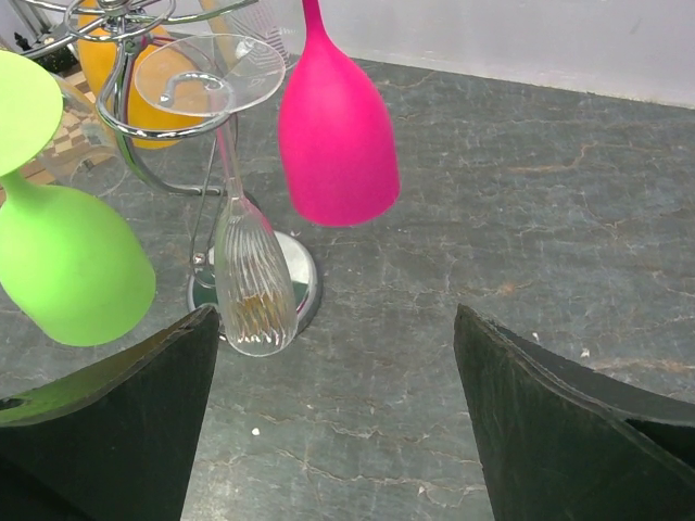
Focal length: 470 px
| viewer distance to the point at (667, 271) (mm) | 496 |
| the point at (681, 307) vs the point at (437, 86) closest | point at (681, 307) |
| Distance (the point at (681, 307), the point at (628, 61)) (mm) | 343 |
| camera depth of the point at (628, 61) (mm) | 619 |
